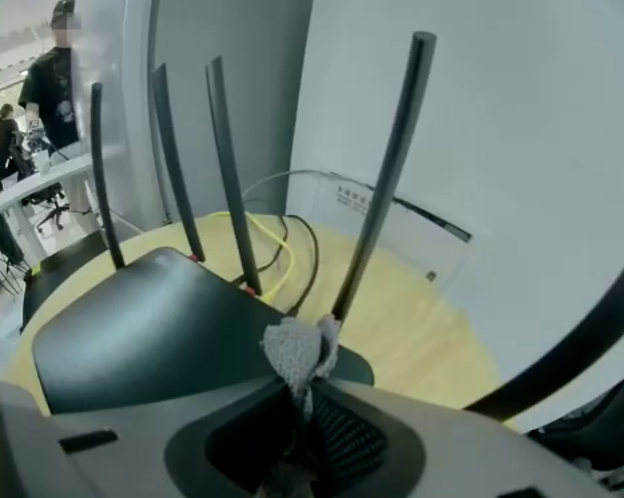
<question>Of the two, the surface at (307, 254) and the small grey cloth located at (298, 349), which one is farther back? Tell me briefly.</question>
<answer>The surface at (307, 254) is further away.</answer>
<question>Is the surface at (421, 277) located more distant from the camera compared to the surface at (166, 112)?</question>
<answer>Yes</answer>
<question>Give the 3D distance separating the surface at (421, 277) and the small grey cloth located at (298, 349). Give it in millimeters. Tell me briefly.</question>
<answer>I get 291mm.</answer>
<question>Depth estimate for the surface at (182, 343), please. Give it in millimeters. Tell me briefly.</question>
<answer>I'd estimate 117mm.</answer>
<question>Quick one: the surface at (222, 342) or the surface at (251, 90), which is farther out from the camera? Tell me briefly.</question>
<answer>I'd go with the surface at (251, 90).</answer>
<question>depth of the surface at (235, 294)
Give it in millimeters. Tell me briefly.</question>
<answer>Close to 163mm.</answer>
<question>Estimate the distance that separates the surface at (222, 342) and the surface at (307, 254). Give it in millimeters. Tell me briefly.</question>
<answer>Somewhere around 201mm.</answer>
